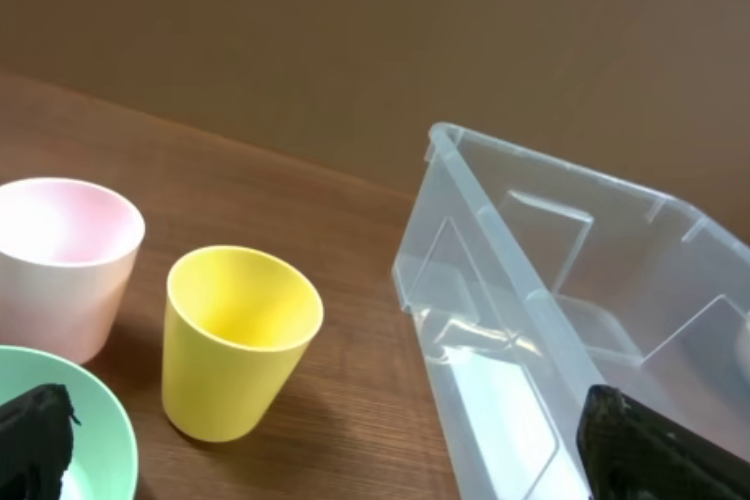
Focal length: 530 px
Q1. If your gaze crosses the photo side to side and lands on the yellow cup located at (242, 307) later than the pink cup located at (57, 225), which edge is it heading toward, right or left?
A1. right

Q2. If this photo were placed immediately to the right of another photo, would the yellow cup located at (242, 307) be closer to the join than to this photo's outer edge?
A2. yes

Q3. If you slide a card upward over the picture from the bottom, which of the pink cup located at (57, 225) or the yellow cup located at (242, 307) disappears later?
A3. the pink cup

